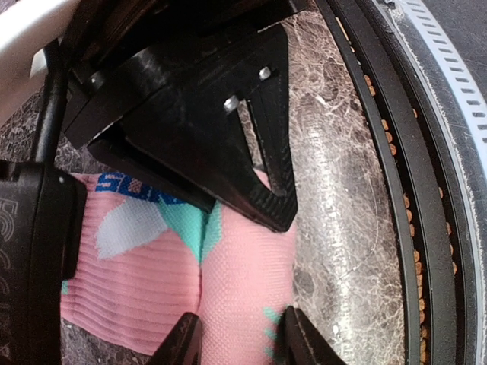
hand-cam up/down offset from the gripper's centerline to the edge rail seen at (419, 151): 4.7 cm up
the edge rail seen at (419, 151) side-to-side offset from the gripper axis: 11.4 cm right
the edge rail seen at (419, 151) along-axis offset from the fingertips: 7.3 cm
